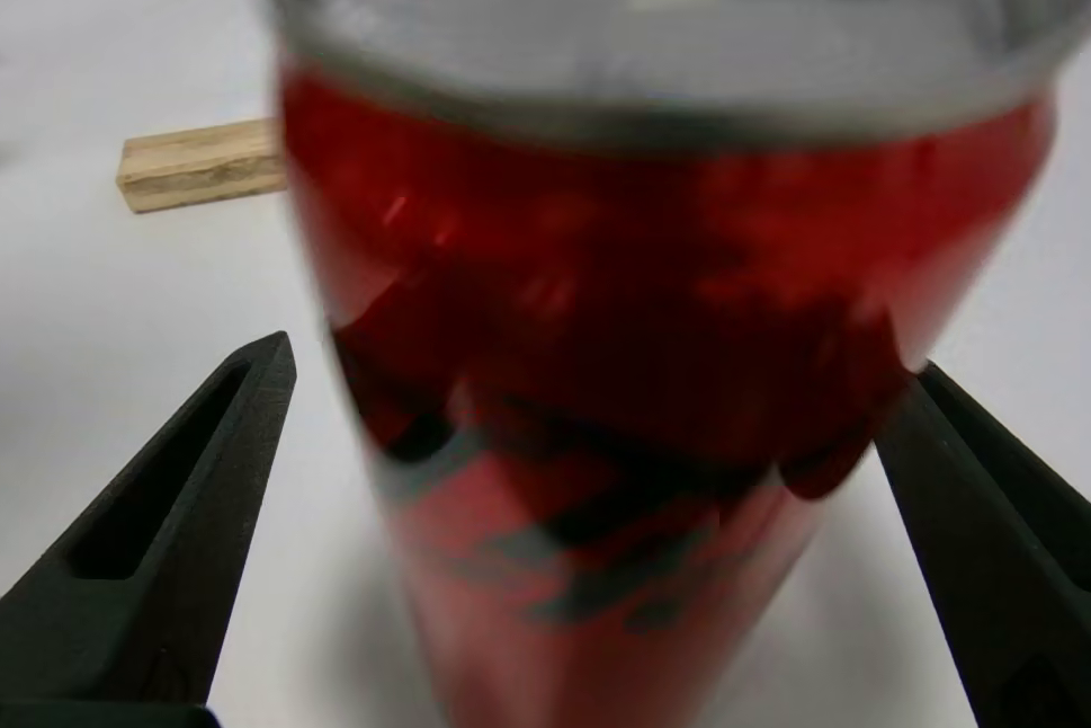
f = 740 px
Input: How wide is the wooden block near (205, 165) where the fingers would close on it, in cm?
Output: 3.1 centimeters
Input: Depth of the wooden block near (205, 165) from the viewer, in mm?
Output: 296 millimeters
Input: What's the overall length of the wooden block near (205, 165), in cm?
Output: 6.4 centimeters
